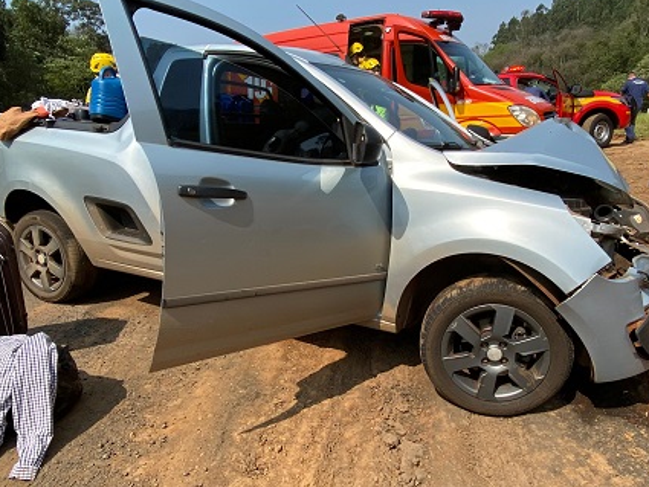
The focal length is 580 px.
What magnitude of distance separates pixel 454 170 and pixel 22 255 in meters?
3.32

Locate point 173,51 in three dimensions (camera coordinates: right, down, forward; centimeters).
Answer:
(-67, -86, 266)

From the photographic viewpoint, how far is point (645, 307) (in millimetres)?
2531

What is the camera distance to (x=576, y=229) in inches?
98.4

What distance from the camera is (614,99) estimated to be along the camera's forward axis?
38.8 ft

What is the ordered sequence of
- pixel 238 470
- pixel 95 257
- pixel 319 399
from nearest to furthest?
pixel 238 470
pixel 319 399
pixel 95 257

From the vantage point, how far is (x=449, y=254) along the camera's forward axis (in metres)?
2.69

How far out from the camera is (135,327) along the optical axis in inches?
158

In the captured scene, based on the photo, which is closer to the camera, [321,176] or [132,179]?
[321,176]

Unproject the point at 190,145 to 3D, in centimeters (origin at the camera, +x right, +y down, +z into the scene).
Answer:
(-56, -41, 249)

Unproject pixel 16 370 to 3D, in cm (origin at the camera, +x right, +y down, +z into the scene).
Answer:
(-144, 60, 275)

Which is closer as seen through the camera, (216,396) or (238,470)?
(238,470)

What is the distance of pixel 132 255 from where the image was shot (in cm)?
371

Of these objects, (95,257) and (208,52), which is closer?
(208,52)

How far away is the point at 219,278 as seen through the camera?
250cm

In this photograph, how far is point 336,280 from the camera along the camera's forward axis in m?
2.79

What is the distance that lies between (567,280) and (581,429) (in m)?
0.77

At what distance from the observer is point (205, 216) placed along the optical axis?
2.43m

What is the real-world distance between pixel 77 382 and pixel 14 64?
3338 cm

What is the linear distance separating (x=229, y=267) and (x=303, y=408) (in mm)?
931

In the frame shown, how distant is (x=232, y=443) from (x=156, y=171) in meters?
1.31

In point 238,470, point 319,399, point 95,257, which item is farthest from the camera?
point 95,257

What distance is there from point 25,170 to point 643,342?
156 inches
